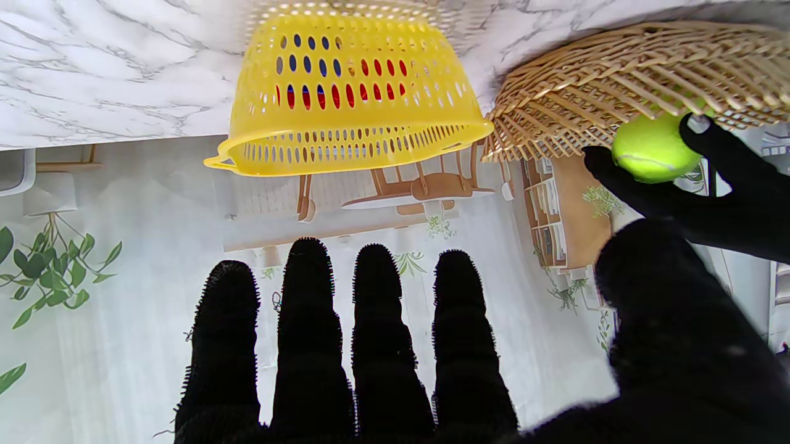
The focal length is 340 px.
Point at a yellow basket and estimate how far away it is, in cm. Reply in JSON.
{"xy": [355, 100], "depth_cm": 16.2}
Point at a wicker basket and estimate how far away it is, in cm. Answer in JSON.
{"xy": [676, 68], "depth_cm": 22.5}
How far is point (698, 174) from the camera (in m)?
1.153
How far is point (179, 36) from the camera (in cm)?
18.7
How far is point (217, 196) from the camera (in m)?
0.615
